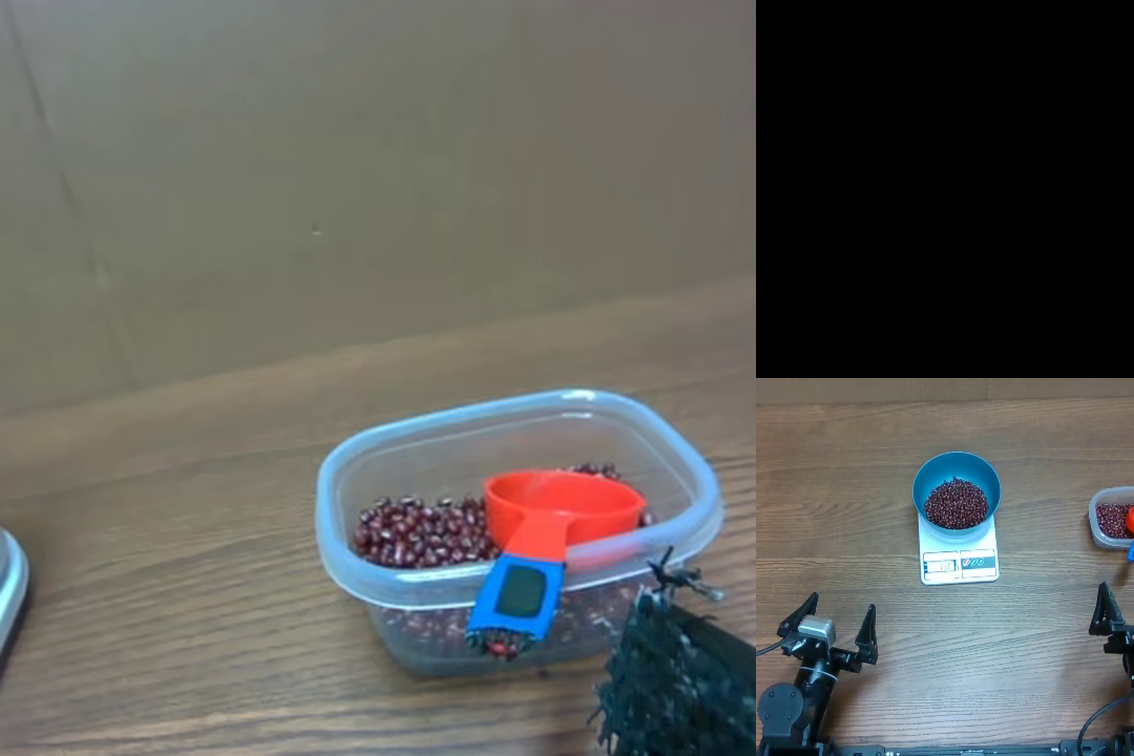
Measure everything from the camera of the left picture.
side shift to align with the tub located at column 418, row 536: 6.1 cm right
the tub located at column 418, row 536 depth estimate: 33.0 cm
